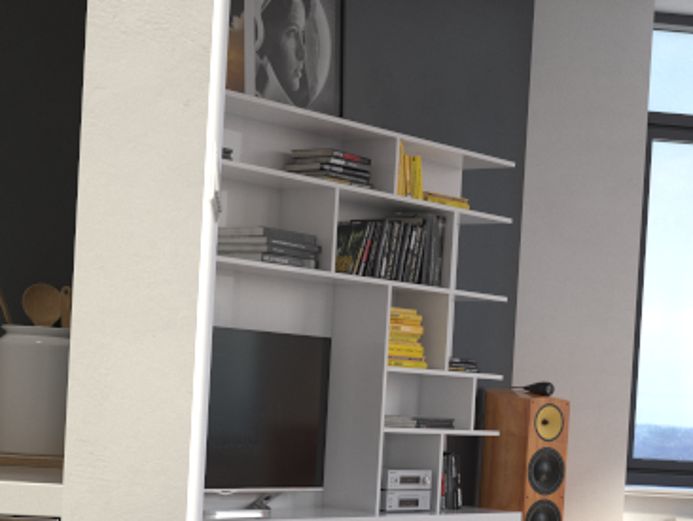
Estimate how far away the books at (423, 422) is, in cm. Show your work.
Edges: (383, 420), (455, 424)
Real size ~ 31.0 cm
Size in the image = sqrt((455 - 383)**2 + (424 - 420)**2) = 72 px
Focal length ~ 1680 px
Depth = focal length * real size / size in the image = 1680 * 31.0 / 72 = 723.3 cm
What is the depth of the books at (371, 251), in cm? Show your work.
Edges: (372, 219), (369, 276)
Real size ~ 23.7 cm
Size in the image = sqrt((372 - 369)**2 + (276 - 219)**2) = 57 px
Depth = focal length * real size / size in the image = 1680 * 23.7 / 57 = 698.5 cm
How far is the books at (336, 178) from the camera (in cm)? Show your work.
Edges: (289, 172), (372, 183)
Real size ~ 33.8 cm
Size in the image = sqrt((372 - 289)**2 + (183 - 172)**2) = 84 px
Depth = focal length * real size / size in the image = 1680 * 33.8 / 84 = 676.0 cm
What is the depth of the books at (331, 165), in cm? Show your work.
Edges: (295, 161), (371, 170)
Real size ~ 30.8 cm
Size in the image = sqrt((371 - 295)**2 + (170 - 161)**2) = 77 px
Depth = focal length * real size / size in the image = 1680 * 30.8 / 77 = 672.0 cm
